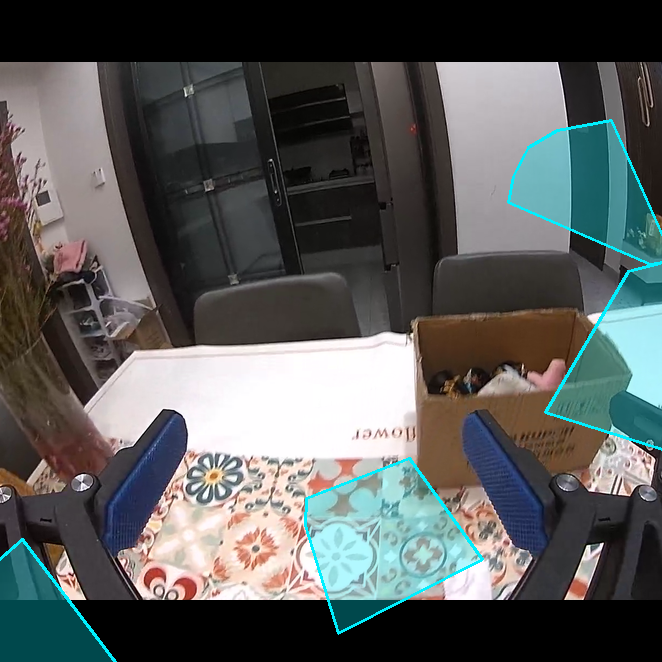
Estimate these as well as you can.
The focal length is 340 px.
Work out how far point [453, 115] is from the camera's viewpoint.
approx. 106 cm
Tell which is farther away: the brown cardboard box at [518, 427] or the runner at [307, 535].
the runner
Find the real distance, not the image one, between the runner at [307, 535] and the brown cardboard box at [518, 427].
approx. 25 cm
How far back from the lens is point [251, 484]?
approx. 40 cm
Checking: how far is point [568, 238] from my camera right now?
approx. 124 cm
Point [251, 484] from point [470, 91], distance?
approx. 145 cm
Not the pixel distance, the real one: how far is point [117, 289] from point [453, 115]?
approx. 194 cm
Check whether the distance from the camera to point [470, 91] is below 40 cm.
nope
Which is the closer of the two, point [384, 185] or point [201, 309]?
point [201, 309]
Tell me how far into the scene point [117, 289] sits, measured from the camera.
approx. 166 cm
